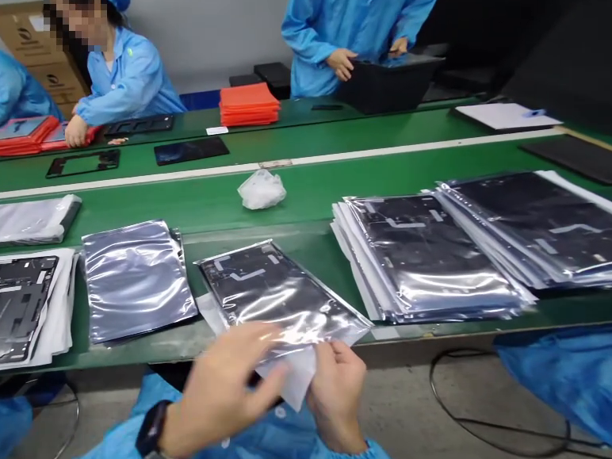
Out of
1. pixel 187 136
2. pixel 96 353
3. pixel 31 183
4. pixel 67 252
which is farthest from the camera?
pixel 187 136

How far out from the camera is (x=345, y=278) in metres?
0.543

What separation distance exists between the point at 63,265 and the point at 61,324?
0.524ft

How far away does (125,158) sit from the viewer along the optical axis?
0.784m

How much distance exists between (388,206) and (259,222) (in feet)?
0.892

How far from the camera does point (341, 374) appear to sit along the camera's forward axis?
0.321m

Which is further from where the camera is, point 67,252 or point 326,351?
point 67,252

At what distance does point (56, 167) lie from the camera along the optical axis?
2.274 feet

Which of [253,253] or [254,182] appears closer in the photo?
[253,253]

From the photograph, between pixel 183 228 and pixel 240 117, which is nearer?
pixel 183 228

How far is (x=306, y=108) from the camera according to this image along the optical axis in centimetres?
116.5

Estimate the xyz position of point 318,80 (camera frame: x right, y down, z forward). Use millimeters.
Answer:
(33, -848, 1234)

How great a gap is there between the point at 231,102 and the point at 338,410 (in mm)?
1177

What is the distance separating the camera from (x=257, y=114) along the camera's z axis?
0.972m

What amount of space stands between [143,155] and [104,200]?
0.321 metres

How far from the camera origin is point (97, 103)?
74.7 centimetres

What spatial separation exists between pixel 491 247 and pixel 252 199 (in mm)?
442

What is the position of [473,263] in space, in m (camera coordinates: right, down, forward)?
(0.255, 0.077, 0.526)

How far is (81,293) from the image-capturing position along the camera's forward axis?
378mm

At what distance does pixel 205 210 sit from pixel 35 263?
0.430 meters

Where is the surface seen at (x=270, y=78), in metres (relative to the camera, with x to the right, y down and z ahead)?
(-0.338, -1.831, 2.469)

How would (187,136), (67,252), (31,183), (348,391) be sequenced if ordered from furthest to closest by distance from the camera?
(187,136) → (31,183) → (67,252) → (348,391)

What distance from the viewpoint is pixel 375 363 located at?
3.500ft
